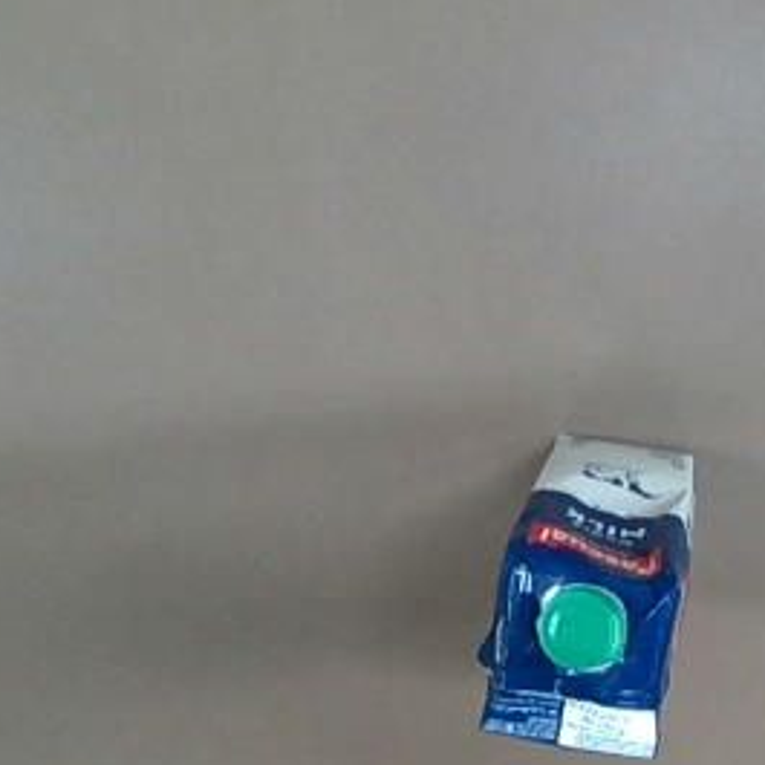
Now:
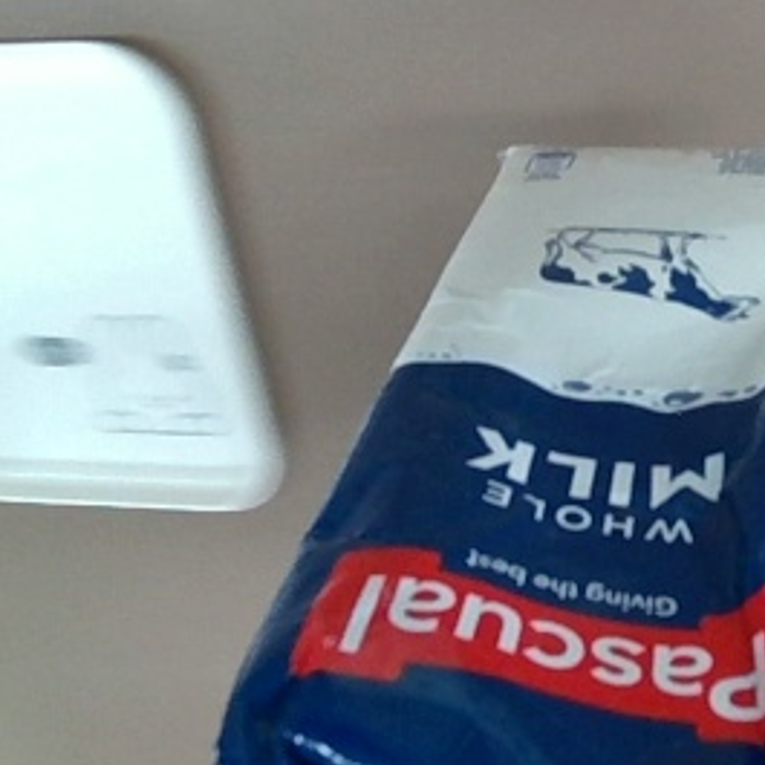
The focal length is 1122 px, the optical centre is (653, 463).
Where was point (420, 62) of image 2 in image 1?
out of view
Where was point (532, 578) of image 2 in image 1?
moved
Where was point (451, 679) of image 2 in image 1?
moved
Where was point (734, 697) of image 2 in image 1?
moved
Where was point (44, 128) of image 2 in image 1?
out of view
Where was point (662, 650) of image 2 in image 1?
moved
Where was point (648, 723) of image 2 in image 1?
moved
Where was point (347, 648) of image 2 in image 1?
moved
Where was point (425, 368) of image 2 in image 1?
moved
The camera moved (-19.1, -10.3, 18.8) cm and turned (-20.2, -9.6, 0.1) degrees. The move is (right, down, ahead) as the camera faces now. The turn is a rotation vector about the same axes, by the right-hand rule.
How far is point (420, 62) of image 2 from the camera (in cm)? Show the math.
Match in image 1: out of view, so can't triangulate
Depth ~ 42.8 cm
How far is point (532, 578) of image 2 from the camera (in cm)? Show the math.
Match in image 1: it moved, so can't triangulate
Depth ~ 12.2 cm
